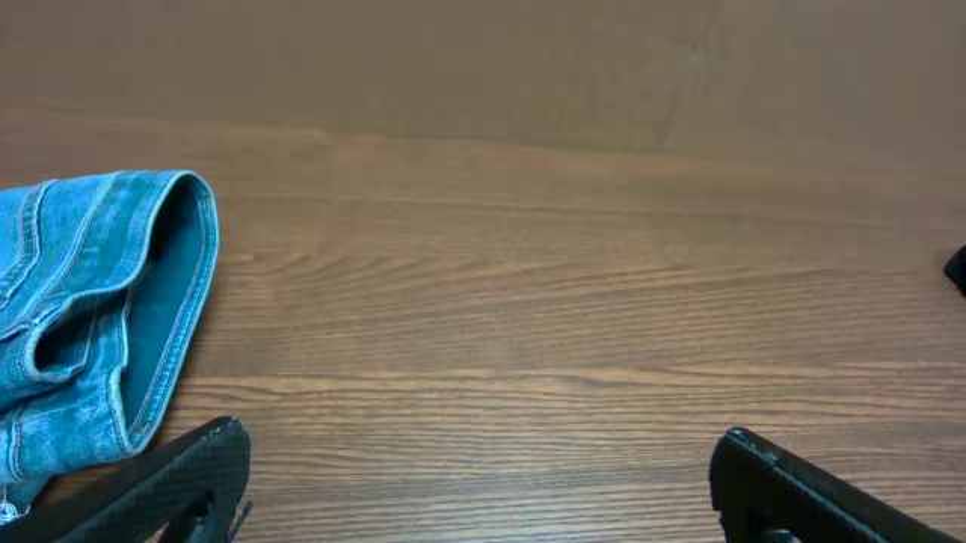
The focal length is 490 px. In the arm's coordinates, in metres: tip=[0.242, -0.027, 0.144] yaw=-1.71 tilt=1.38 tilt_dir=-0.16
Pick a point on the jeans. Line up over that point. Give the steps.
Jeans: pixel (109, 234)
Where the gripper would land: below the picture
Error right in the picture: about -0.191 m
Error up in the picture: about 0.162 m
Picture right, in the arm's axes = (cos(yaw), sin(yaw)) = (cos(-1.71), sin(-1.71)) = (-0.139, -0.990)
Picture up, in the arm's axes = (-sin(yaw), cos(yaw)) = (0.990, -0.139)
Move = error right * picture right + error up * picture up = -0.191 * (-0.139, -0.990) + 0.162 * (0.990, -0.139) = (0.187, 0.167) m
Goal = tip + move = (0.242, -0.027) + (0.187, 0.167) = (0.429, 0.140) m
Length of the move = sqrt(0.187^2 + 0.167^2) = 0.251 m
Lined up to begin with (within 0.02 m)? 0.251 >= 0.02, so no
